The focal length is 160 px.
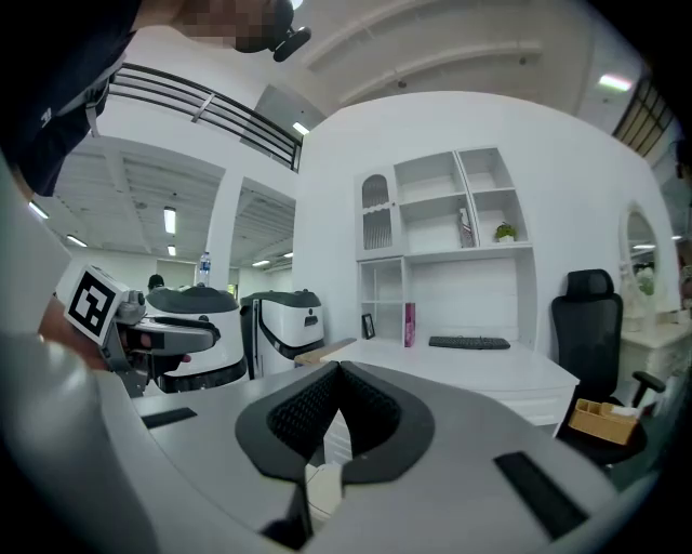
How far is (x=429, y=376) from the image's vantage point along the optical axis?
1.538 ft

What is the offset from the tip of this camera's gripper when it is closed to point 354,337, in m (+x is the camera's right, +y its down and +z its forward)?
(0.077, 0.432, 1.187)

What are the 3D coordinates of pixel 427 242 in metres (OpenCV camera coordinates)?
(0.550, -0.232, 1.021)

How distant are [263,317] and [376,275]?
88.4 centimetres

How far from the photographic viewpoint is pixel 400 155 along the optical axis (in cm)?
116.8

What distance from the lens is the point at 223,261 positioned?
1.271 m

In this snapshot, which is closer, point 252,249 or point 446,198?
point 446,198

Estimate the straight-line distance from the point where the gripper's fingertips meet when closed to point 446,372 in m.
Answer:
0.592

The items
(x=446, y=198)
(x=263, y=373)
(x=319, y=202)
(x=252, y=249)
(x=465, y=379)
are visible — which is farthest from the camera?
(x=252, y=249)

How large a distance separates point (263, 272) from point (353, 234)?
4693mm

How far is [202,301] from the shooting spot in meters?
0.621

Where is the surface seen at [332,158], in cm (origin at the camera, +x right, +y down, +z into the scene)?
(-14.8, -135.8, 163.3)

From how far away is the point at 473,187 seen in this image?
34.12 inches

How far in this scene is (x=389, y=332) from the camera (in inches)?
43.83

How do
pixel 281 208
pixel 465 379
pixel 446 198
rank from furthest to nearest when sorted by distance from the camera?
pixel 281 208 → pixel 446 198 → pixel 465 379

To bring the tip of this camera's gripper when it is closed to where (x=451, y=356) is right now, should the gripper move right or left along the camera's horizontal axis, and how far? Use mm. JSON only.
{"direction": "right", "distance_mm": 480}

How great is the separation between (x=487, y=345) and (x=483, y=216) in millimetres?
769

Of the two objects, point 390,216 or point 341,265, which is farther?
point 341,265

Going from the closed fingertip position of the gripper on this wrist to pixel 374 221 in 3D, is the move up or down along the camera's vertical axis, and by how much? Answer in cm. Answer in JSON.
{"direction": "up", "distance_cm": 39.5}

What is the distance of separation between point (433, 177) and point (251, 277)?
5.974m

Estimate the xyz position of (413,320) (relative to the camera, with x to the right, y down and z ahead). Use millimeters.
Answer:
(376, 239, 854)

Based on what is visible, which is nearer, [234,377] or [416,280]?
[234,377]

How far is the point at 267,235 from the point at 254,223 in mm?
625

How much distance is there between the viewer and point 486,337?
2.534 ft

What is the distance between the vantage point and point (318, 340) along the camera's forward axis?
1255 millimetres

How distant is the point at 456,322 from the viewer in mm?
895

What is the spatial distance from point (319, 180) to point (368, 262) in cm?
134.0
